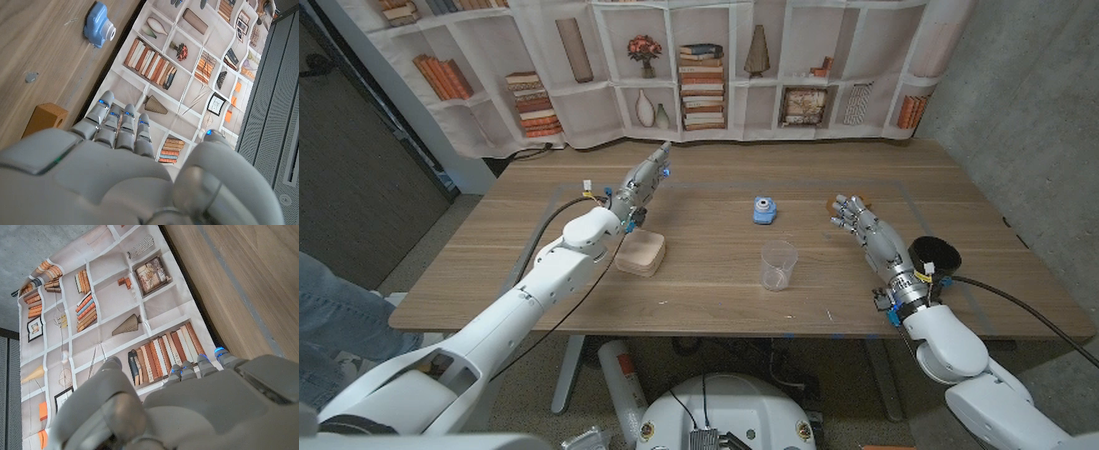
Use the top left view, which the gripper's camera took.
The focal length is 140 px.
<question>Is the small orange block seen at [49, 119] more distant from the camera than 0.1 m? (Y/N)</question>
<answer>Y</answer>
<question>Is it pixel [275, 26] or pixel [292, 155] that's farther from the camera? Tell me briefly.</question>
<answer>That would be pixel [275, 26].</answer>
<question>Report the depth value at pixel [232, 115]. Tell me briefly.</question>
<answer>Roughly 0.85 m from the viewpoint.</answer>
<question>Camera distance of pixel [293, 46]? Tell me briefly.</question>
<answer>It's about 1.52 m away.</answer>
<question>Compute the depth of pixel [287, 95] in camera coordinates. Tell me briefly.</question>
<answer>Maybe 1.35 m.</answer>
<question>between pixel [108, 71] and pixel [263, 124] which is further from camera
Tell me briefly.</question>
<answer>The farther one is pixel [263, 124].</answer>
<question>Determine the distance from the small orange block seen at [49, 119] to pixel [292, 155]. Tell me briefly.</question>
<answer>I get 1.63 m.</answer>
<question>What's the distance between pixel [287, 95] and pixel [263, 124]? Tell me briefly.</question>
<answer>Approximately 0.33 m.</answer>
